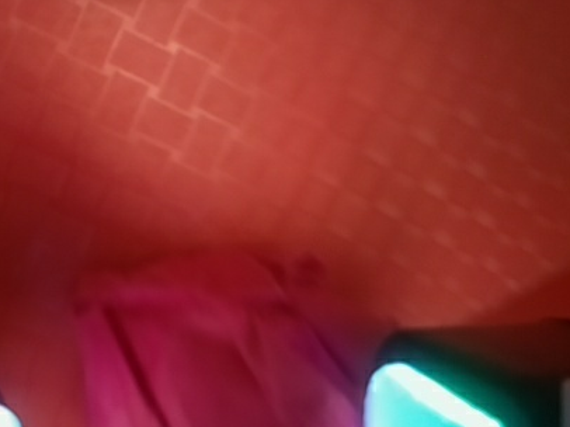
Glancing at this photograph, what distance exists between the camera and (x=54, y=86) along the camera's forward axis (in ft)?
0.238

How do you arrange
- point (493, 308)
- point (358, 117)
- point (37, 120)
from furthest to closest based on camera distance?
point (493, 308)
point (358, 117)
point (37, 120)

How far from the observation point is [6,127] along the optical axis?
70 mm

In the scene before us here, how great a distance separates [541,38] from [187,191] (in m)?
0.087

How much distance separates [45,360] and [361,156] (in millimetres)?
73

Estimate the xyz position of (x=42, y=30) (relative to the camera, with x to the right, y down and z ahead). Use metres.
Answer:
(-0.039, -0.030, 0.071)

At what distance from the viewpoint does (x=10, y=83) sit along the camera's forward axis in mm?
70

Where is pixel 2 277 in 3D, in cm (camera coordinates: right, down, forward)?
(-4.9, 1.1, 7.3)

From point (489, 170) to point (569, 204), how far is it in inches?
1.11

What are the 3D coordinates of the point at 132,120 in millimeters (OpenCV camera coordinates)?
(-26, -17, 79)

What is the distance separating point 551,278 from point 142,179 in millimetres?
103

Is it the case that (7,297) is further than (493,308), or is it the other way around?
(493,308)

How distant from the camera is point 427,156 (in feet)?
0.341

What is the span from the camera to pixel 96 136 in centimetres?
7.6

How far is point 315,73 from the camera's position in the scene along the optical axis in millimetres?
91

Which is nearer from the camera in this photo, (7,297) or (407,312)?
(7,297)

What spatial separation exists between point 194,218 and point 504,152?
0.072 metres

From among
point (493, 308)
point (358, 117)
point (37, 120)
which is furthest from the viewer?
point (493, 308)

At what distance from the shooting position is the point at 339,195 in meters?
0.097

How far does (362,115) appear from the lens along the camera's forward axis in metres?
0.096

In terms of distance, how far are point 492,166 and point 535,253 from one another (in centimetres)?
2.7

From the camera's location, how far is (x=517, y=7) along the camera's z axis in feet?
0.353
